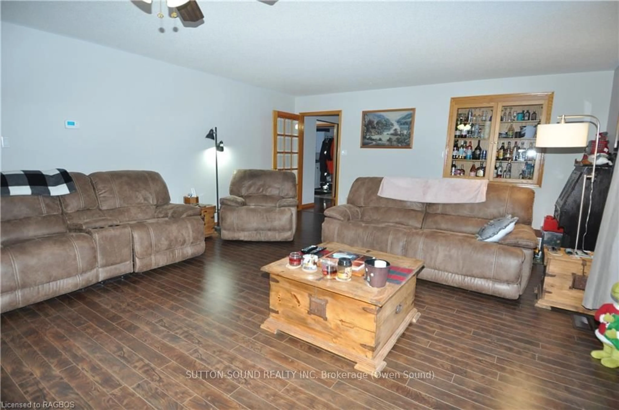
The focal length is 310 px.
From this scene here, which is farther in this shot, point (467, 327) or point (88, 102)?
point (88, 102)

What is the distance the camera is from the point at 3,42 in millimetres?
3029

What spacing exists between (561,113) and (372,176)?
111 inches

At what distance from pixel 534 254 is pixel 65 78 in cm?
584

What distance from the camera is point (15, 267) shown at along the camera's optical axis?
2346 millimetres

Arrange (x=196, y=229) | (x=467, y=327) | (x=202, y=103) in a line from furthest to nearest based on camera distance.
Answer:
(x=202, y=103) → (x=196, y=229) → (x=467, y=327)

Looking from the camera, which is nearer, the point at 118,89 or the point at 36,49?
the point at 36,49

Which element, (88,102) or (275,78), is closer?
(88,102)

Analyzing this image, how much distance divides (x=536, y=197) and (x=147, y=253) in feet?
17.6

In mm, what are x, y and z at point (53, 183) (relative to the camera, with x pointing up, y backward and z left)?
(205, -3018, 2453)

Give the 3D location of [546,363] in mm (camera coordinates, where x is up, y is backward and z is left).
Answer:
(-996, -1972, -1484)

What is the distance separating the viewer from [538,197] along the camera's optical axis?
480 cm

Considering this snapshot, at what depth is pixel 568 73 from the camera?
14.4 ft

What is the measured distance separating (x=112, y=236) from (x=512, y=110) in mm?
5702

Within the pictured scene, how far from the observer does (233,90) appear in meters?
5.45

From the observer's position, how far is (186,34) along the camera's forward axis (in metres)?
3.25

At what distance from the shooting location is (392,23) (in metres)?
2.82

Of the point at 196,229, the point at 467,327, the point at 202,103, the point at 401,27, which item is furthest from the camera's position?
the point at 202,103

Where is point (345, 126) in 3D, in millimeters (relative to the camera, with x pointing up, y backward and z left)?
(1597, -6414, -727)

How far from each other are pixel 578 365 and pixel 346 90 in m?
5.27

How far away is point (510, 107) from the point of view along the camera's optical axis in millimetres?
4922

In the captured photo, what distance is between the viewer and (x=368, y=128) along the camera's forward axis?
6.14 m

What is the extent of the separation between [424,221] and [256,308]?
2.18m
